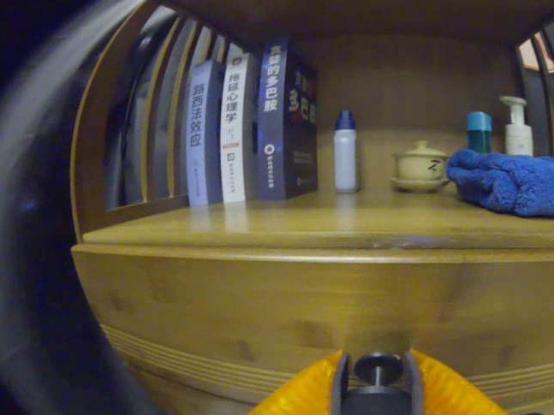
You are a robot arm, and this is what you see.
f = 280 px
**How far from the camera would you say the surface at (x=372, y=238) is? I need it in inches. No need to be exact.**
Roughly 5 in from the viewpoint.

**Where along the depth axis is the lidded ceramic cup seen at (x=419, y=166), counting from the camera? I need it in inches. No need to be exact.**
Depth: 13 in.

**Of the folded blue towel seen at (x=550, y=184) and the teal bottle seen at (x=479, y=131), which has the smaller depth?**
Going with the folded blue towel.

**Distance of the small dark round knob seen at (x=377, y=372) from the lens? I need it in inches. No need to be exact.**
Looks like 4 in.

**which of the small white bottle seen at (x=346, y=151) and the countertop seen at (x=354, y=228) does the camera see from farther away**
That's the small white bottle.

**Give the 3D distance separating the teal bottle seen at (x=479, y=131) and the surface at (x=429, y=118). I need it in inches. No need to be exact.**
My estimate is 5 in.

